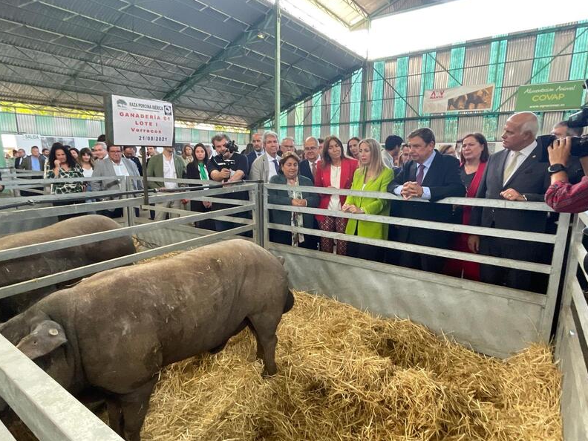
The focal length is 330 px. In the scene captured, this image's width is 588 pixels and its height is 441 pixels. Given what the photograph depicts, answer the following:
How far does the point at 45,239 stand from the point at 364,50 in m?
23.0

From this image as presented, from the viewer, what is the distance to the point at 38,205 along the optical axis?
19.3 ft

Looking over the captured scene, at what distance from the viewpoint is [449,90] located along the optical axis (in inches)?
742

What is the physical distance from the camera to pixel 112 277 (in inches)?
76.7

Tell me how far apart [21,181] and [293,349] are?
4760mm

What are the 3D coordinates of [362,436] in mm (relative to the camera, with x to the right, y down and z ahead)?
(427, 1347, 2072)

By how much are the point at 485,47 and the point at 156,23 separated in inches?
658

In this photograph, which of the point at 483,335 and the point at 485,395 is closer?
the point at 485,395

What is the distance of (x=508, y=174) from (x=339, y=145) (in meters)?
1.84

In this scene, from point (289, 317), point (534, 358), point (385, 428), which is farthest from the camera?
point (289, 317)

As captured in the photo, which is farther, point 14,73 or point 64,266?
point 14,73

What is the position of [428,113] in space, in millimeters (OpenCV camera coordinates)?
(8060, -6373, 19880)

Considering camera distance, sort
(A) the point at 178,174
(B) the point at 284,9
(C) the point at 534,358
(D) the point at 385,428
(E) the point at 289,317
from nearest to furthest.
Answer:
(D) the point at 385,428 → (C) the point at 534,358 → (E) the point at 289,317 → (A) the point at 178,174 → (B) the point at 284,9

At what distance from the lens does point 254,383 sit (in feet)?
8.33

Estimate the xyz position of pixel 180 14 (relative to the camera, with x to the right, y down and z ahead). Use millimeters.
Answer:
(-4456, -8105, 13042)

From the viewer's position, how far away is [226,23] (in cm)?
1440

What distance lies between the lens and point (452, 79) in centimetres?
1922

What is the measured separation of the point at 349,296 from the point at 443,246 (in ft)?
3.69

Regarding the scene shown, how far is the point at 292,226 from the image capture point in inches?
162

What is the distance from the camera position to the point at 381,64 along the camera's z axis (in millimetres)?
21460

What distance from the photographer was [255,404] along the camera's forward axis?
7.66 feet

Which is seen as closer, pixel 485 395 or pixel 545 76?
pixel 485 395

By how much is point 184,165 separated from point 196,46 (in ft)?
38.8
